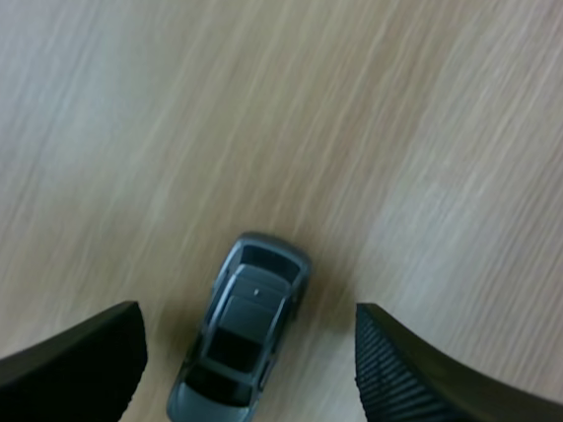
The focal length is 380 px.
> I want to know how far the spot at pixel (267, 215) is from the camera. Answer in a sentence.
The estimated depth of the spot at pixel (267, 215) from the camera is 5.0 inches.
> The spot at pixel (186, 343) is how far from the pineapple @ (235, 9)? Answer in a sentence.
I can't find the pineapple in this picture.
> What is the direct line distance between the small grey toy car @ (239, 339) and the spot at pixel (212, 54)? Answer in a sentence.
Between the small grey toy car @ (239, 339) and the spot at pixel (212, 54), the distance is 3.4 inches.
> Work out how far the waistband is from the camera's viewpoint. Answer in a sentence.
No waistband in view, so I can't say.
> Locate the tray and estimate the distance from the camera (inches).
I can't tell, because I don't see any tray.
